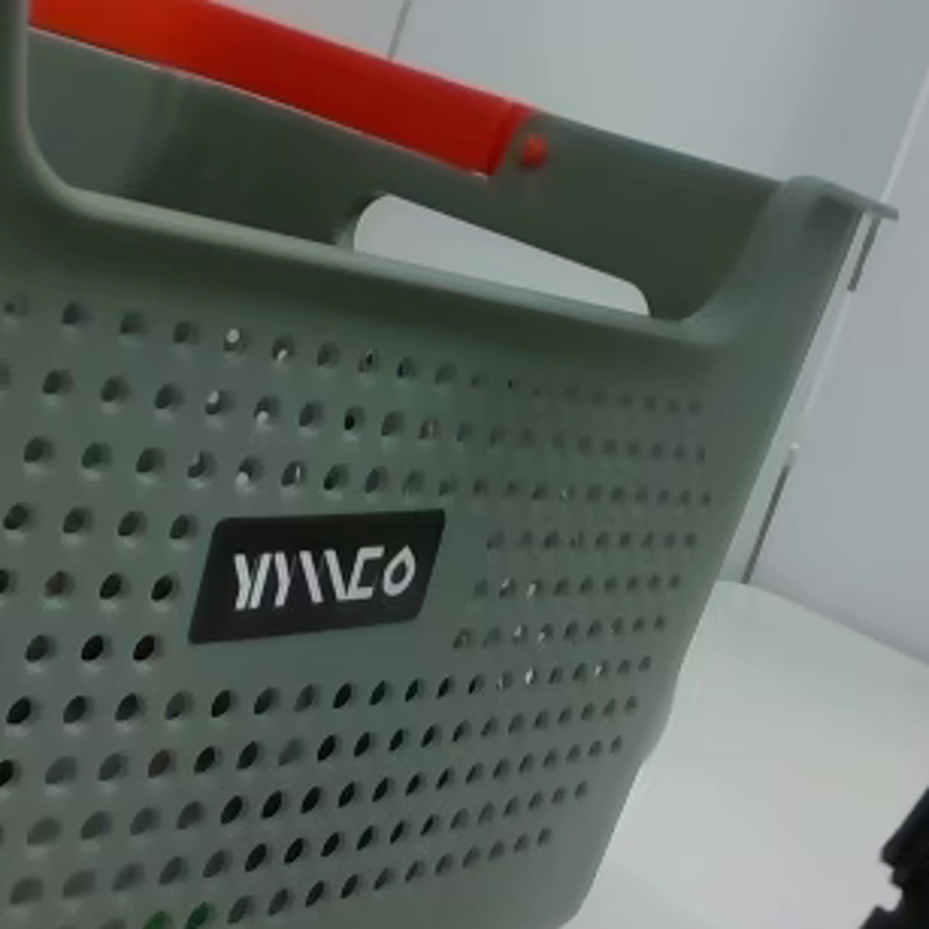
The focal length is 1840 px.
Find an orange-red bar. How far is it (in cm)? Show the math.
Location: (101, 7)
Edges: (258, 95), (281, 27)
Size in pixels = sqrt((281 - 258)^2 + (95 - 27)^2) = 72 px
True size ≈ 2.2 cm
Distance from the camera = focal length * true size / size in pixels = 1840 * 2.2 / 72 = 56.2 cm
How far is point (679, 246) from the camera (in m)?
0.480
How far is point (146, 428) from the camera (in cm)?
27.3
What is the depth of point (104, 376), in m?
0.264
